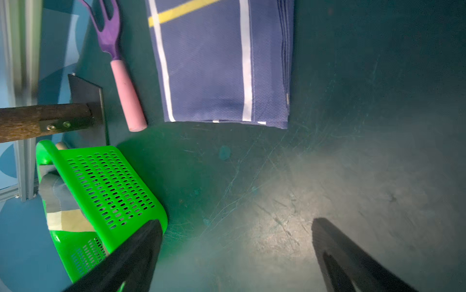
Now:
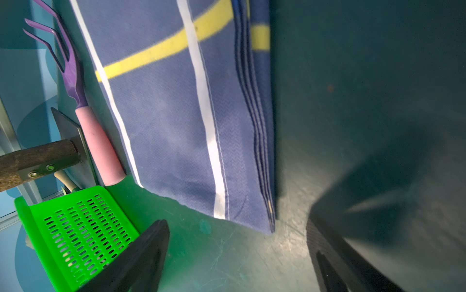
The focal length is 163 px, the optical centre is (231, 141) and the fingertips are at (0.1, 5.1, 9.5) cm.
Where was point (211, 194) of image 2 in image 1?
[240, 105]
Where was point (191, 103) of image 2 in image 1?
[233, 32]
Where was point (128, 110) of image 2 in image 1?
[174, 49]
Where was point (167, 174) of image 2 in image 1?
[201, 100]
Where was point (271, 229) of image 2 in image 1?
[287, 117]
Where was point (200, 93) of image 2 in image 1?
[242, 23]
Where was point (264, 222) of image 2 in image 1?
[283, 111]
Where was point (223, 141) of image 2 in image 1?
[256, 57]
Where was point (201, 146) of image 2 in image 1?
[236, 67]
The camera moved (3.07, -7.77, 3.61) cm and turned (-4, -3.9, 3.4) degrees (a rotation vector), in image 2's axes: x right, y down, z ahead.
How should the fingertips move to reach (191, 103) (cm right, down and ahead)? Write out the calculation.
Match in image 1: (233, 32)
Lens distortion: small, but non-square pixels can throw off triangulation
Estimated depth ≈ 10.1 cm
Right of the camera ≈ -2.5 cm
Down from the camera ≈ -2.2 cm
Offset = (right, down, depth) - fingertips = (-2.5, -2.2, 10.1) - (0.1, 5.1, 9.5) = (-2.6, -7.3, 0.6) cm
Between the fingers? no
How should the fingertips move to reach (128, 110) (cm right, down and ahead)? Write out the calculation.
Match in image 1: (174, 49)
Lens distortion: small, but non-square pixels can throw off triangulation
Estimated depth ≈ 14.1 cm
Right of the camera ≈ -8.9 cm
Down from the camera ≈ -2.4 cm
Offset = (right, down, depth) - fingertips = (-8.9, -2.4, 14.1) - (0.1, 5.1, 9.5) = (-9.0, -7.5, 4.6) cm
Between the fingers? no
